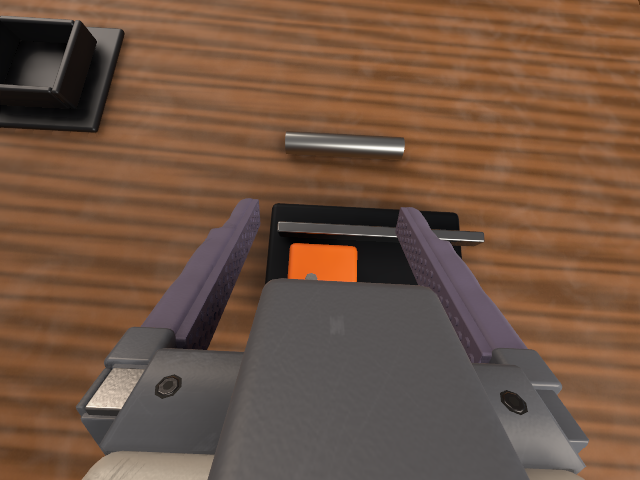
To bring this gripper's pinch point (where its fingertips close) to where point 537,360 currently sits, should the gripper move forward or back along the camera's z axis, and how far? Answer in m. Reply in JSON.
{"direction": "back", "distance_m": 0.093}

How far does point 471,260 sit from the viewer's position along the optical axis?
305mm

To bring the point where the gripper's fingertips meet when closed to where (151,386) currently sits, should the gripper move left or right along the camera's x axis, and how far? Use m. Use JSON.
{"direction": "left", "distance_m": 0.038}

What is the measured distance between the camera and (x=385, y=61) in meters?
0.368

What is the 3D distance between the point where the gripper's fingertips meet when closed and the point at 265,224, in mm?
155

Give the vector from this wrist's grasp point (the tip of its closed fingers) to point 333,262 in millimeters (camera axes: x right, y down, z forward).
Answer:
(4, 30, 37)

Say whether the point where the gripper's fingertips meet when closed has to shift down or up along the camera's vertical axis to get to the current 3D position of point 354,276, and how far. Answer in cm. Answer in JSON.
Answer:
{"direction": "down", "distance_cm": 4.0}

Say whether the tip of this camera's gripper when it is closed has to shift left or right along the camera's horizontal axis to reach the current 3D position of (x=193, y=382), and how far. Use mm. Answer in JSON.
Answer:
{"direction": "left", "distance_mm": 30}

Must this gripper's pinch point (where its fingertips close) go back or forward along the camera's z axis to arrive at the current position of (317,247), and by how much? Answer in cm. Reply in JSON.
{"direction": "forward", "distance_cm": 3.9}

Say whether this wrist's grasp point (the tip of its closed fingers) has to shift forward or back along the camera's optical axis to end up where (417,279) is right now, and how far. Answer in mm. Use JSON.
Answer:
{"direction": "back", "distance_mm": 37}

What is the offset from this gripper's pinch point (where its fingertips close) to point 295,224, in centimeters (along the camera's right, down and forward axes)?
(-2.6, 0.1, 7.6)

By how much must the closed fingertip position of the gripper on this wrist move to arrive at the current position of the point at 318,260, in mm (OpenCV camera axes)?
(-6, 29, 37)

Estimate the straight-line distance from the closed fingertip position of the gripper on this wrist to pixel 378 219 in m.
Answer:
0.110

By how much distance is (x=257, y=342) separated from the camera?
0.127ft

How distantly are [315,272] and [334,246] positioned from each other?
2.4 cm

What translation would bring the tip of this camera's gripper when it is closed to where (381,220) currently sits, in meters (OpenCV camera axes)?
(0.052, -0.004, 0.098)

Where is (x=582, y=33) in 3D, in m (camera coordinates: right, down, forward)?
(0.358, -0.281, 0.387)

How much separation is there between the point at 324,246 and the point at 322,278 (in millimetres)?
23

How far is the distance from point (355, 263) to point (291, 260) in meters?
0.046

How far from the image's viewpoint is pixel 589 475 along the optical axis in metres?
0.258
